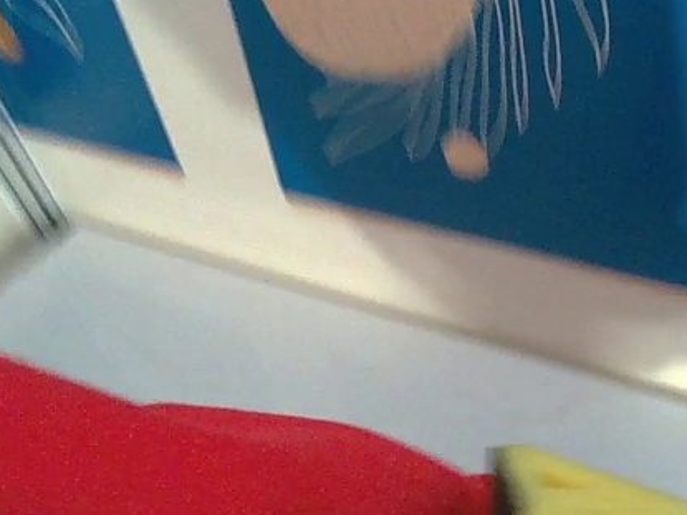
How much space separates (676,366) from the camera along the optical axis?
52.6cm

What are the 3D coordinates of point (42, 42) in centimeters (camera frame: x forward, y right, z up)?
(65.2, -28.9, 20.8)

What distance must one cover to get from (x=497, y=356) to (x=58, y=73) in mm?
515

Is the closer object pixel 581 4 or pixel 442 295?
pixel 581 4

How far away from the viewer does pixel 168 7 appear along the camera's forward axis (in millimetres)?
537

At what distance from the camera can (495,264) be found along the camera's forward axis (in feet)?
1.804

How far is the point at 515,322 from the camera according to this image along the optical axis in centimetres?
58.8

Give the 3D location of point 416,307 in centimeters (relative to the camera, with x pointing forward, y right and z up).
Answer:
(64.5, 7.3, -4.9)

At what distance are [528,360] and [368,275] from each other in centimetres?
17.5

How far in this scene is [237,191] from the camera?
660 mm

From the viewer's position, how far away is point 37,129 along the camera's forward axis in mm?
770

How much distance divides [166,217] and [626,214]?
510 millimetres

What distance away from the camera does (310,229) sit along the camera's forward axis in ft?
2.113

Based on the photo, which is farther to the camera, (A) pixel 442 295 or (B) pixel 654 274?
(A) pixel 442 295

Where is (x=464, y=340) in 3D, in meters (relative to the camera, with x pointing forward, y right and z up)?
(0.631, 0.119, -0.081)

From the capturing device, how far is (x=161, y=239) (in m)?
0.799

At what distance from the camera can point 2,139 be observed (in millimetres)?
800

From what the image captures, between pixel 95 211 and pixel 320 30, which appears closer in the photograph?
pixel 320 30

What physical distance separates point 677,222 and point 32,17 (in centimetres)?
59.5

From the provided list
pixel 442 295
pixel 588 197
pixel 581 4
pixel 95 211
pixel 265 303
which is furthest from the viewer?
pixel 95 211

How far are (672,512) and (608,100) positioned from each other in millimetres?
378

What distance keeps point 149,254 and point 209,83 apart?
0.939 feet

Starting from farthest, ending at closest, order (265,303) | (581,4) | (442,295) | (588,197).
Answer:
(265,303)
(442,295)
(588,197)
(581,4)
